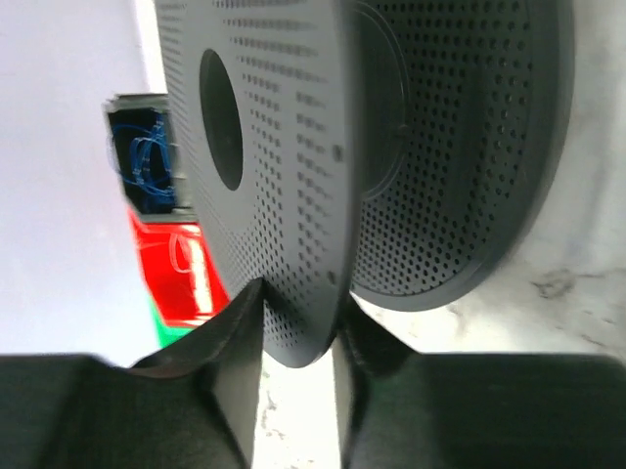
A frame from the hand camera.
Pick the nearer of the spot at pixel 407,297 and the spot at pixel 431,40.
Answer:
the spot at pixel 431,40
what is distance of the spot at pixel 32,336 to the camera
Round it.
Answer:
61 centimeters
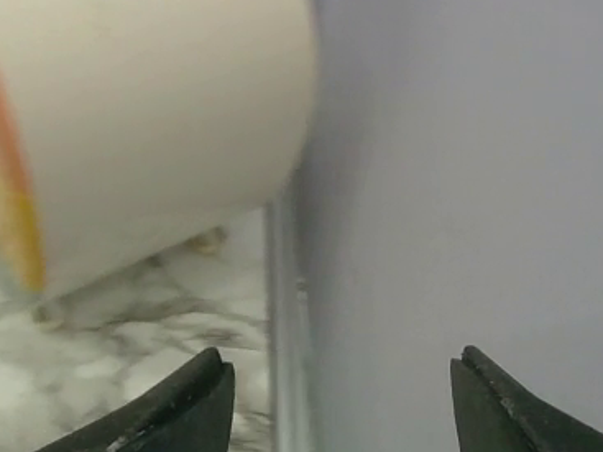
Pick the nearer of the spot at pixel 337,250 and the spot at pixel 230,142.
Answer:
the spot at pixel 230,142
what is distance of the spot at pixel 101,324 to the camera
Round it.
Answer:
45 centimeters
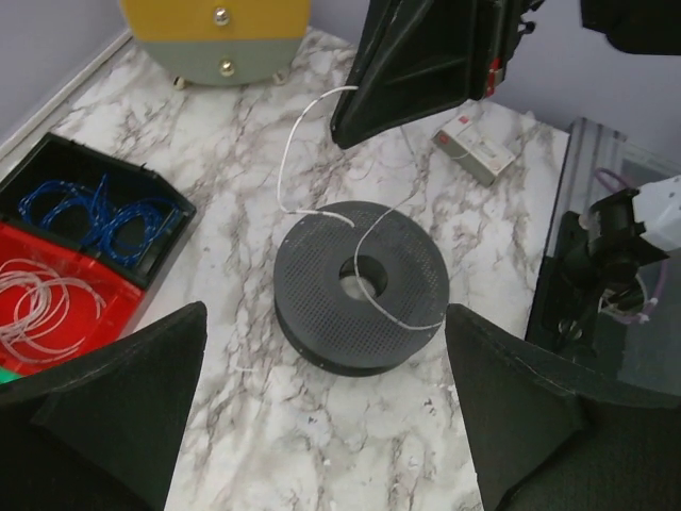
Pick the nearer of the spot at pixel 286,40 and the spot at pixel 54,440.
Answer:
the spot at pixel 54,440
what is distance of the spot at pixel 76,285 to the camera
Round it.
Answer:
48 centimeters
